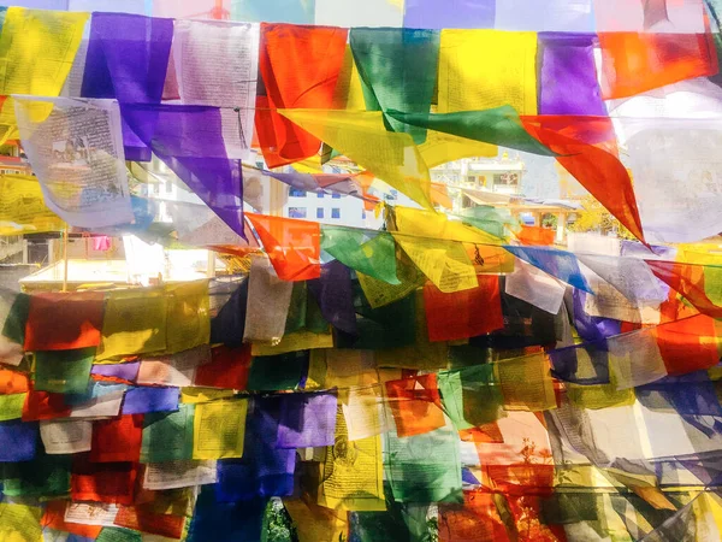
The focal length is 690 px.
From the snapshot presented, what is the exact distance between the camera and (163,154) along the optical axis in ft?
7.66

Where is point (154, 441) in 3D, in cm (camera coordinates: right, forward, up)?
(-95, 314, -78)

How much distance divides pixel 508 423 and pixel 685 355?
83cm

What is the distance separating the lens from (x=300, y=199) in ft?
44.7

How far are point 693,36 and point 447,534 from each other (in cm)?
238

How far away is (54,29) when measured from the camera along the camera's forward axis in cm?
237

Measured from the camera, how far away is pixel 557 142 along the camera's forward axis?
7.16 feet

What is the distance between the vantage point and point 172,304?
305cm

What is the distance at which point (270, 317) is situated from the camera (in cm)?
294

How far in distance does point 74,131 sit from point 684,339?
2589mm

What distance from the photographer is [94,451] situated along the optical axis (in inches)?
125

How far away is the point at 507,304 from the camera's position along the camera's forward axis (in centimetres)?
317

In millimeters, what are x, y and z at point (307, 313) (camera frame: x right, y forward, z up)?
(-237, 3033, -189)

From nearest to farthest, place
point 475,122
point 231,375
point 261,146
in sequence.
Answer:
point 475,122
point 261,146
point 231,375

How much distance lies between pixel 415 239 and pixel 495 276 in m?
0.56

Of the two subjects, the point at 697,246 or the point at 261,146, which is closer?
the point at 261,146

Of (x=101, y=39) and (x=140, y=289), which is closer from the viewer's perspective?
(x=101, y=39)

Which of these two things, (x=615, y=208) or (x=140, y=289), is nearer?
(x=615, y=208)

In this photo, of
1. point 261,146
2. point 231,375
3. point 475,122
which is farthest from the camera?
point 231,375

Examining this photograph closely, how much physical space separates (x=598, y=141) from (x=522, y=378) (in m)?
1.14

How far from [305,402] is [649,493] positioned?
1.65m

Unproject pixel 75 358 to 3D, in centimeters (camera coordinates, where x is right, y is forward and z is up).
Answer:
(-125, 301, -38)

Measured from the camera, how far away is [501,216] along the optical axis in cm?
346
